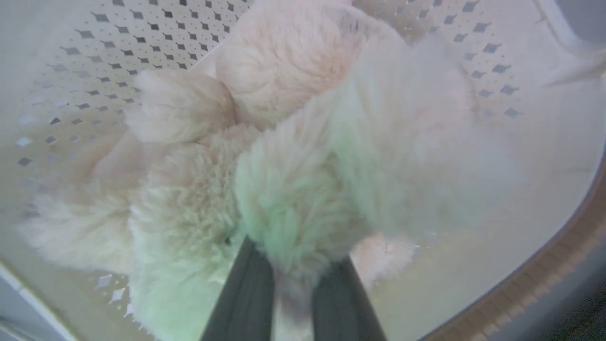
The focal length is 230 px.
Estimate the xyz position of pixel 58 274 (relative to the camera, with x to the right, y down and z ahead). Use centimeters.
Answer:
(-14.4, 6.6, 13.1)

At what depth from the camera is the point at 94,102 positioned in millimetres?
175

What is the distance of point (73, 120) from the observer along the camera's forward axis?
16.5 centimetres

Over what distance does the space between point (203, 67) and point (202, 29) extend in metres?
0.03

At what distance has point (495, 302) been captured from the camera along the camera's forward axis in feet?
0.30

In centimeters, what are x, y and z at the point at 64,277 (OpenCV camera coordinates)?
(-14.2, 6.9, 13.3)

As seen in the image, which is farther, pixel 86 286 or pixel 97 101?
pixel 97 101

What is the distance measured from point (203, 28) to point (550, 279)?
0.26m

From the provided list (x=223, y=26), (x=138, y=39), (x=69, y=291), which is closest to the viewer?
(x=69, y=291)

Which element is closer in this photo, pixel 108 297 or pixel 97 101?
pixel 108 297

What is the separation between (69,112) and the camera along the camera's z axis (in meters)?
0.16

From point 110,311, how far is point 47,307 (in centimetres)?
3.3

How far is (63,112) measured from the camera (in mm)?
156

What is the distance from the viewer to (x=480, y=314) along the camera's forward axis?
0.09m

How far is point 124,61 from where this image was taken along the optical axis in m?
0.17

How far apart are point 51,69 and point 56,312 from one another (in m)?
0.14

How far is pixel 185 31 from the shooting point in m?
0.18
